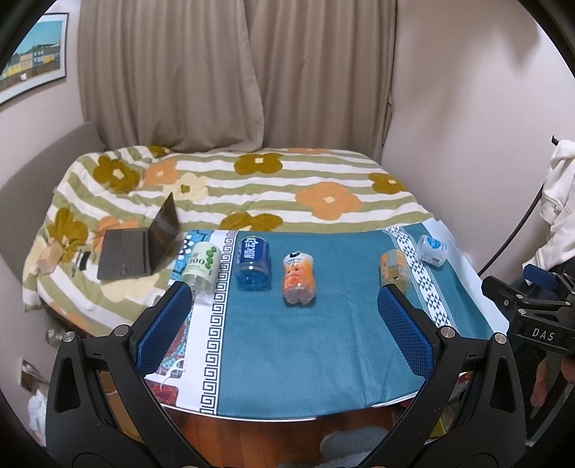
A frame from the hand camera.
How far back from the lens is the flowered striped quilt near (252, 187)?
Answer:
roughly 102.5 cm
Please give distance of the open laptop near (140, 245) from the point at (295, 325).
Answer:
roughly 69.4 cm
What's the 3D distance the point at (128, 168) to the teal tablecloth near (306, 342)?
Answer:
roughly 131.4 cm
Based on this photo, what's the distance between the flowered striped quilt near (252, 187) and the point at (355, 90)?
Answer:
roughly 102.7 cm
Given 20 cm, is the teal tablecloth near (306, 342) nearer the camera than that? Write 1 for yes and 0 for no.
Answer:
0
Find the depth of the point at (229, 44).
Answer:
roughly 95.3 cm
